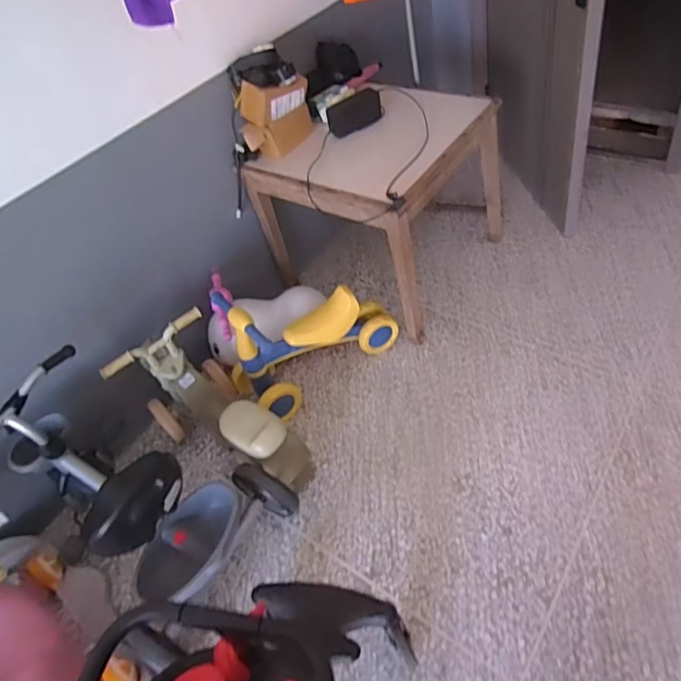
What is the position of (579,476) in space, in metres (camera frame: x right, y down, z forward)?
(0.663, 0.369, 1.467)

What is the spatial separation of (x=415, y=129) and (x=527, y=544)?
1280mm

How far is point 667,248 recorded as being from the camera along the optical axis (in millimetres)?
1928

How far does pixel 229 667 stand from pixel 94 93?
1439mm

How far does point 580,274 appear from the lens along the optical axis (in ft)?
6.348

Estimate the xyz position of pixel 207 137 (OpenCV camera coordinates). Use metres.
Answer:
(-0.430, -0.673, 1.761)

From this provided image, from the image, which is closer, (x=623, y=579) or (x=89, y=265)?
(x=623, y=579)

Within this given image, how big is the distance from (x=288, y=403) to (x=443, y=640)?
2.602ft

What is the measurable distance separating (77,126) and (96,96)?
101 mm

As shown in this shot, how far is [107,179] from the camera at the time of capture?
1.618 m

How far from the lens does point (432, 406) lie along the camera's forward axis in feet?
5.605

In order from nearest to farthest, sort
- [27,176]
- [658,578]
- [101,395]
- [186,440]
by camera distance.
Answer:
[658,578] < [27,176] < [101,395] < [186,440]

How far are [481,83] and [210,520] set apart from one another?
88.31 inches

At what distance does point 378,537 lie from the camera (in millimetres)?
1493

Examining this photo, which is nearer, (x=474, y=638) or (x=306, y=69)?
(x=474, y=638)

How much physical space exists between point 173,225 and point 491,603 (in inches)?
56.13

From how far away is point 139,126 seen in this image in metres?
1.628

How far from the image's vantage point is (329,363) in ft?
6.318

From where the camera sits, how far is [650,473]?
1429mm

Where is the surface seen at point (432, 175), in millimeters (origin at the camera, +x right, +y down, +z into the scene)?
(275, -488, 1527)

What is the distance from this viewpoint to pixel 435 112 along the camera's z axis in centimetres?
168.5

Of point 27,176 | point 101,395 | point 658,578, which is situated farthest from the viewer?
point 101,395

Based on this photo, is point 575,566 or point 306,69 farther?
point 306,69
